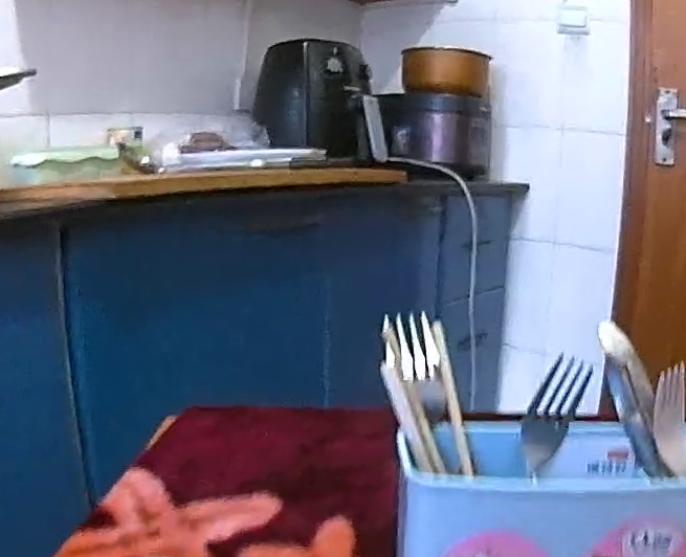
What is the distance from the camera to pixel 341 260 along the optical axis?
1.072m

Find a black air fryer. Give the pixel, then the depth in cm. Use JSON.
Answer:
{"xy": [310, 108], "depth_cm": 125.7}

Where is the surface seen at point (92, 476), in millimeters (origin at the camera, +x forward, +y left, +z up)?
(714, 306, -228)

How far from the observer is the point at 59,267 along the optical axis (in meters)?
0.660

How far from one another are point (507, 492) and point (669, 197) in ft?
4.262

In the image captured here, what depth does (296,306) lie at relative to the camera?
99.6 cm

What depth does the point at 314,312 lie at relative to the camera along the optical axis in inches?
40.60

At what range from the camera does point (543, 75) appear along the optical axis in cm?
155.1

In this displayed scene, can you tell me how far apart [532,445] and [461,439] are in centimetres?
3.9

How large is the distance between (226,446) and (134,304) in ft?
1.016

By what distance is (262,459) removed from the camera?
479 mm

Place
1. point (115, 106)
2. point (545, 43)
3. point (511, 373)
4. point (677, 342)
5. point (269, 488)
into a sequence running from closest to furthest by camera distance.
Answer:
1. point (269, 488)
2. point (115, 106)
3. point (677, 342)
4. point (545, 43)
5. point (511, 373)

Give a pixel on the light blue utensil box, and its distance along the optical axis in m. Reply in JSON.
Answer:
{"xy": [568, 554], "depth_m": 0.244}

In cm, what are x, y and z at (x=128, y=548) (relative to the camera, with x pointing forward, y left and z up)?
(35.3, 13.3, -15.8)

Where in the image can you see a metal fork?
[552, 406]

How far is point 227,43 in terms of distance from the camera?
144.2cm

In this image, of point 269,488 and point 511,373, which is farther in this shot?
point 511,373

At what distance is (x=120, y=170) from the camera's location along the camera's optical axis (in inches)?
42.92

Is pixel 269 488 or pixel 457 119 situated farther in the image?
pixel 457 119

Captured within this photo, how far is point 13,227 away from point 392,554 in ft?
1.631
